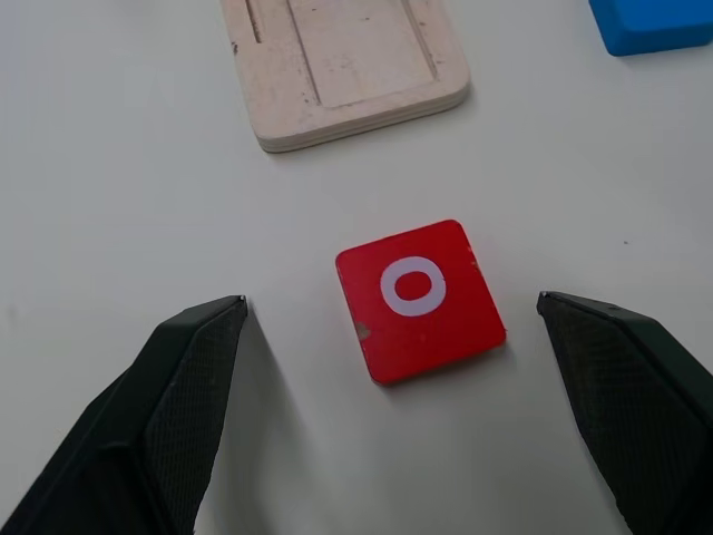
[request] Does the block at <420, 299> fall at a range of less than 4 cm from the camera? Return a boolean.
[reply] false
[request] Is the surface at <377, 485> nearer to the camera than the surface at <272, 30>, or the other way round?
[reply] Should be the surface at <377, 485>.
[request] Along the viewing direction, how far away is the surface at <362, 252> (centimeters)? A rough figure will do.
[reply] About 10 cm from the camera.
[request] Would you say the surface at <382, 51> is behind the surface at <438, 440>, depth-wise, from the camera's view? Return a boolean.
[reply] true
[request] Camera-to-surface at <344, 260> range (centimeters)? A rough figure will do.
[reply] Around 10 cm.
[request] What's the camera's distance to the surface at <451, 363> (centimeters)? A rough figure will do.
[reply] About 10 cm from the camera.
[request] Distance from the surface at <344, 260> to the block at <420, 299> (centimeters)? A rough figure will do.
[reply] Around 2 cm.
